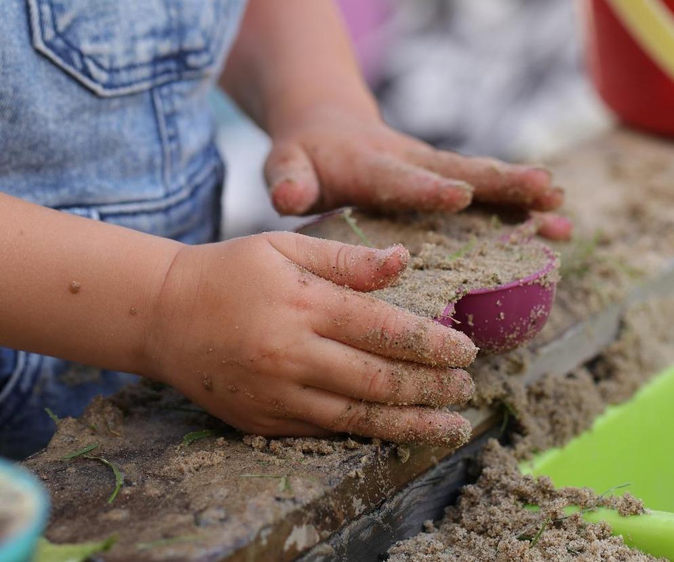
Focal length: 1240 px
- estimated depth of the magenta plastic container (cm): 43.7
